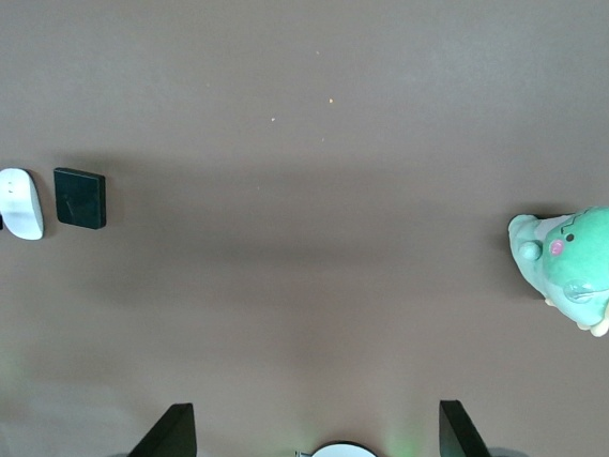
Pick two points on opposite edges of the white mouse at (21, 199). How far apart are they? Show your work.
True size: about 11.3 cm
Edges: (21, 169), (21, 238)
Size in pixels = 238 - 169 = 69 px
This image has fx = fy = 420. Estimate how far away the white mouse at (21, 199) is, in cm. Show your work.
Depth = focal length * true size / size in pixels = 420 * 11.3 / 69 = 68.8 cm
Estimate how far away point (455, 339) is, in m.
0.628
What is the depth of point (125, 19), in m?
0.539
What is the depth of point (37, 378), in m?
0.779
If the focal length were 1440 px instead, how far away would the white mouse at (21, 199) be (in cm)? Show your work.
Depth = focal length * true size / size in pixels = 1440 * 11.3 / 69 = 235.8 cm
